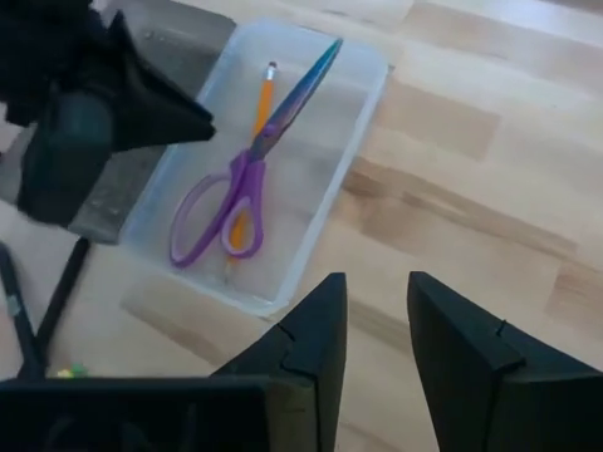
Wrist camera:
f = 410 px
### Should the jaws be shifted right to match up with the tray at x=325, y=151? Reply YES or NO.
NO

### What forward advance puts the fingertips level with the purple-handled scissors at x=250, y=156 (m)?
about 0.236 metres

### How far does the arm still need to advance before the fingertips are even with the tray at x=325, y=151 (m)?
about 0.239 metres

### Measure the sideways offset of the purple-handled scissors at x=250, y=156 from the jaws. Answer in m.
left: 0.089 metres

